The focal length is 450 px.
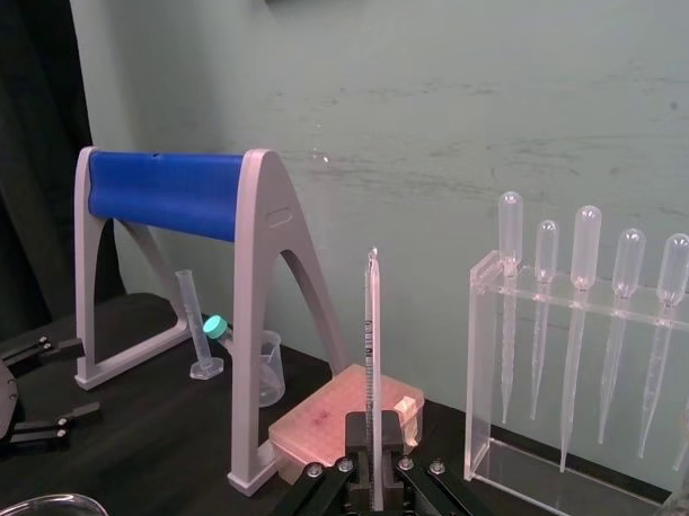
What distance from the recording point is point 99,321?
2.323 ft

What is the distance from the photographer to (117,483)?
0.40 metres

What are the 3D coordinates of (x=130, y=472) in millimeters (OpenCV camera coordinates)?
(-200, 201, 408)

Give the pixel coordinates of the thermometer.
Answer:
(371, 348)

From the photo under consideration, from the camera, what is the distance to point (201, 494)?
0.38m

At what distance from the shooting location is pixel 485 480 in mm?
361

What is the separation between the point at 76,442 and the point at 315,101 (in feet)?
1.97

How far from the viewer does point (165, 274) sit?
23.19 inches

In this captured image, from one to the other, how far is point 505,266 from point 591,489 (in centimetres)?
19.3

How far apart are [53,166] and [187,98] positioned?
1.035 feet

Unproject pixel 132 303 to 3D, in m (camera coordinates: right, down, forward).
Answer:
(-0.366, 0.079, 0.763)

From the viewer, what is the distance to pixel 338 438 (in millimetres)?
352

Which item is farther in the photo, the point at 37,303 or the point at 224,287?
the point at 224,287

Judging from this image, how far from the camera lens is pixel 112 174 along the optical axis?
0.47m

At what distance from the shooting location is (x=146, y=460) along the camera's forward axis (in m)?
0.42

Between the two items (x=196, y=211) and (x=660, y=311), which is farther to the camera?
(x=196, y=211)

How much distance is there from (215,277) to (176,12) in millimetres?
600

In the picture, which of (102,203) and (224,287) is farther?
(224,287)
